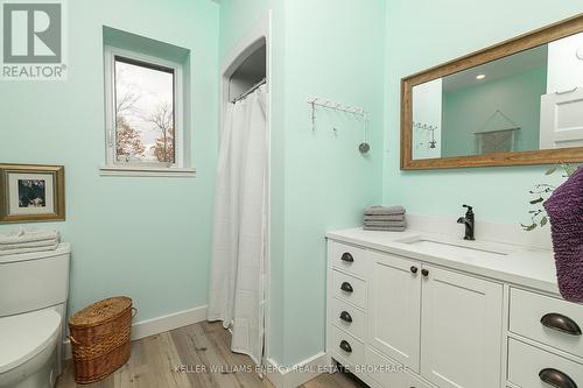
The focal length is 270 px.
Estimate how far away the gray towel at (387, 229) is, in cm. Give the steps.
Endpoints: (363, 228), (406, 228)
Real size ≈ 26.9 cm
Size in the image = 406 − 363 = 43 px
Distance from the camera = focal length × real size / size in the image = 270 × 26.9 / 43 = 168.9 cm
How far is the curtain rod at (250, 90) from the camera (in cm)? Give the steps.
Endpoints: (231, 103), (266, 79)
Real size ≈ 29.4 cm
Size in the image = √((266 − 231)² + (103 − 79)²) = 42 px
Distance from the camera = focal length × real size / size in the image = 270 × 29.4 / 42 = 189.0 cm
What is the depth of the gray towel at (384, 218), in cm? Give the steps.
Endpoints: (363, 218), (405, 218)
Real size ≈ 25.9 cm
Size in the image = 405 − 363 = 42 px
Distance from the camera = focal length × real size / size in the image = 270 × 25.9 / 42 = 166.5 cm
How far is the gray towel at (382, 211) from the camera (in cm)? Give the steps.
Endpoints: (364, 210), (405, 210)
Real size ≈ 25.9 cm
Size in the image = 405 − 364 = 41 px
Distance from the camera = focal length × real size / size in the image = 270 × 25.9 / 41 = 170.6 cm
